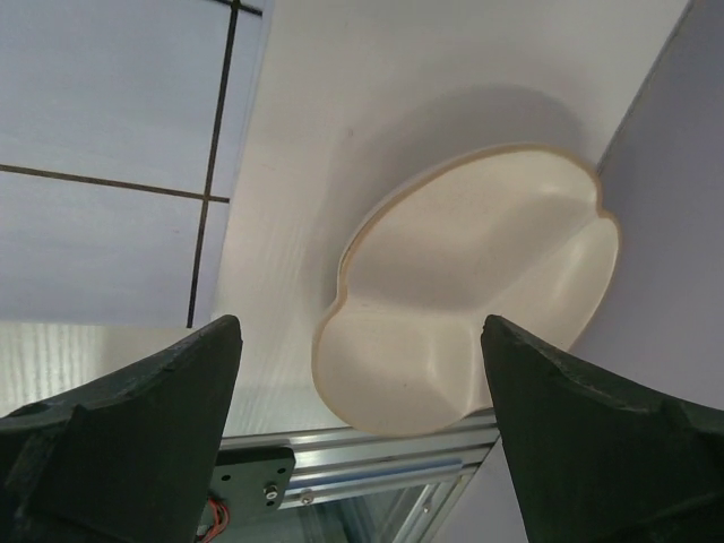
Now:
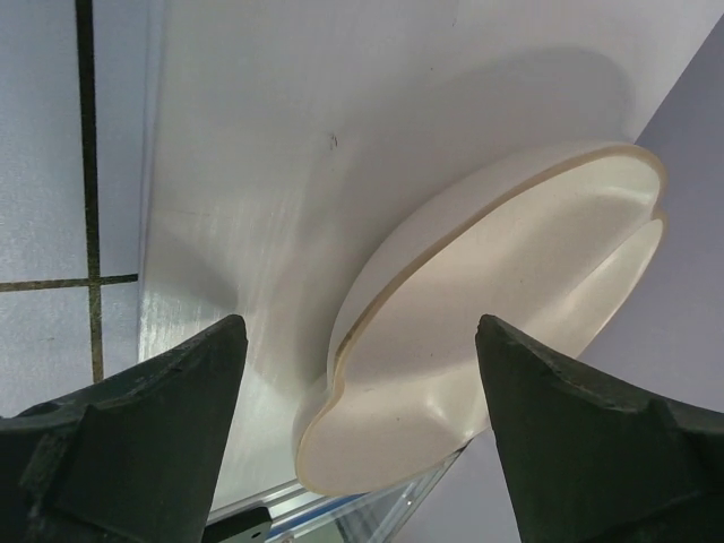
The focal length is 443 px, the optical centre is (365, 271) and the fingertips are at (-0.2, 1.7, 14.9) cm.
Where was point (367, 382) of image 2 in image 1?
[365, 299]
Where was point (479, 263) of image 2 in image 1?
[454, 233]
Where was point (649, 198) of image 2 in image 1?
[590, 198]
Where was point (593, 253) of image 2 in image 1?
[552, 239]
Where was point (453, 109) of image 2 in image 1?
[431, 119]
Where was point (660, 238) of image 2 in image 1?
[618, 240]
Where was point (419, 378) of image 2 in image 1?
[409, 312]
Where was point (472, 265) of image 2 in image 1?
[449, 232]
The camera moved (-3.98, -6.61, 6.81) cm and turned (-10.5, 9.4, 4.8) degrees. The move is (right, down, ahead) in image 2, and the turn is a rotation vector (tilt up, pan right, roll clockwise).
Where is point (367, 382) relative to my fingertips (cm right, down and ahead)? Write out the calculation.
Same point in image 1: (365, 299)
Lens distortion: small
Without the rotation = (365, 299) rotated by (10.5, -9.4, -4.8) degrees = (290, 220)
Disparity in y = 220 - 382 = -162 px
Pixels from centre = 220 - 271 = -51 px
Depth = (focal length * move down - pixels from centre * move ahead) / disparity = (443 * (-6.61) - (-51) * 6.81) / (-162) = (-2928.23 - (-347.31)) / (-162) = -2580.92 / (-162) = 15.9 cm
Right of the camera = (x - centre x) * depth / focal length = (367 - 365) * 15.9 / 443 = 0.1 cm
Down from the camera = (y - centre y) * depth / focal length = (382 - 271) * 15.9 / 443 = 4.0 cm
Offset = (right, down, depth) - fingertips = (0.1, 4.0, 15.9) - (-0.2, 1.7, 14.9) = (0.3, 2.3, 1.0) cm
Would the fingertips close on that exact spot? no
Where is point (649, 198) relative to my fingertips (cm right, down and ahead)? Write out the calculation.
Same point in image 1: (590, 198)
Lens distortion: small
Without the rotation = (590, 198) rotated by (10.5, -9.4, -4.8) degrees = (504, 103)
Disparity in x = 504 - 649 = -145 px
Pixels from centre = 504 - 365 = 139 px
Depth = (focal length * move right - pixels from centre * move ahead) / disparity = (443 * (-3.98) - 139 * 6.81) / (-145) = (-1763.14 - 946.59) / (-145) = -2709.73 / (-145) = 18.7 cm
Right of the camera = (x - centre x) * depth / focal length = (649 - 365) * 18.7 / 443 = 12.0 cm
Down from the camera = (y - centre y) * depth / focal length = (198 - 271) * 18.7 / 443 = -3.1 cm
Offset = (right, down, depth) - fingertips = (12.0, -3.1, 18.7) - (-0.2, 1.7, 14.9) = (12.2, -4.8, 3.8) cm
Would the fingertips close on that exact spot? no
